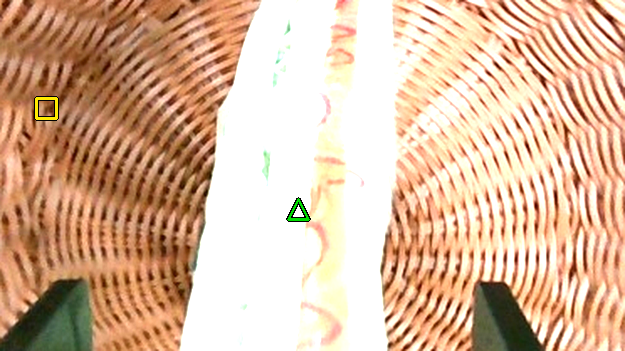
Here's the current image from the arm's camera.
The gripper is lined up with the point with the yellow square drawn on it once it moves 3.8 inches to the left and 1.1 inches up.
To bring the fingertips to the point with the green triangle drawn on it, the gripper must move 0.1 inches to the right, 0.6 inches up and 0.6 inches forward.
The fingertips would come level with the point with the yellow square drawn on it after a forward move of 3.5 inches.
